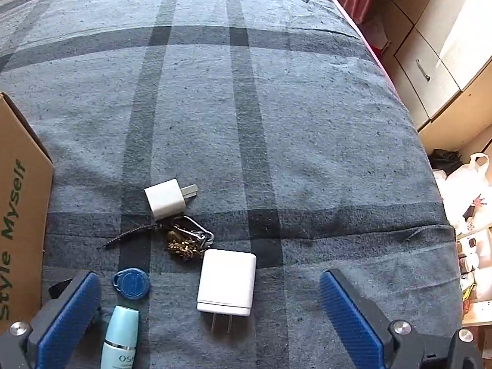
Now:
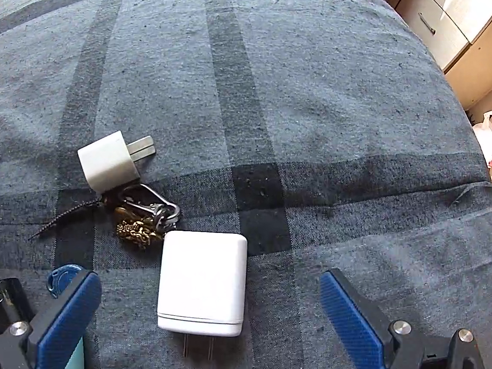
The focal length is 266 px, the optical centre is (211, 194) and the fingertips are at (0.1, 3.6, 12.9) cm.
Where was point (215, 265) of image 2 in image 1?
[237, 272]
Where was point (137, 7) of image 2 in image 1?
[178, 67]
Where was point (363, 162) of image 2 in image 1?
[336, 210]
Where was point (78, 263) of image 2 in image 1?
[138, 267]
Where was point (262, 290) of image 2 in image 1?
[262, 290]
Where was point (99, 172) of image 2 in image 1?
[161, 207]
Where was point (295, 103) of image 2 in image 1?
[293, 166]
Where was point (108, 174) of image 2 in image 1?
[168, 208]
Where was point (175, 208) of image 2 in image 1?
[211, 235]
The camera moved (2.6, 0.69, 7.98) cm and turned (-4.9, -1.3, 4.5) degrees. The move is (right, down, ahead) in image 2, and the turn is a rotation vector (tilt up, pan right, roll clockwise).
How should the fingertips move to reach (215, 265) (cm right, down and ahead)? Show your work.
Match in image 1: (237, 272)
Lens distortion: small
Corrected for the turn = (237, 272) rotated by (4.9, 1.3, -4.5) degrees = (248, 246)
Shift in x = 248 − 215 = 33 px
Pixels from centre = 248 − 211 = 37 px
Depth = (focal length × move right − pixels from centre × move ahead) / shift = (266 × 2.6 − 37 × 7.98) / 33 = (691.6 − 295.26) / 33 = 396.34 / 33 = 12.0 cm
Right of the camera = (x − centre x) × depth / focal length = (215 − 211) × 12.0 / 266 = 0.2 cm
Down from the camera = (y − centre y) × depth / focal length = (265 − 194) × 12.0 / 266 = 3.2 cm
Offset = (right, down, depth) − fingertips = (0.2, 3.2, 12.0) − (0.1, 3.6, 12.9) = (0.1, -0.4, -0.9) cm
Would the fingertips close on that exact spot? yes
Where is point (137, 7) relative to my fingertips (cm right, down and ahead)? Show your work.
Match in image 1: (178, 67)
Lens distortion: too large to triangulate
Estimated depth ≈ 21.3 cm
Right of the camera ≈ -7.5 cm
Down from the camera ≈ -19.1 cm
Offset = (right, down, depth) − fingertips = (-7.5, -19.1, 21.3) − (0.1, 3.6, 12.9) = (-7.6, -22.7, 8.4) cm
Would the fingertips close on that exact spot? no
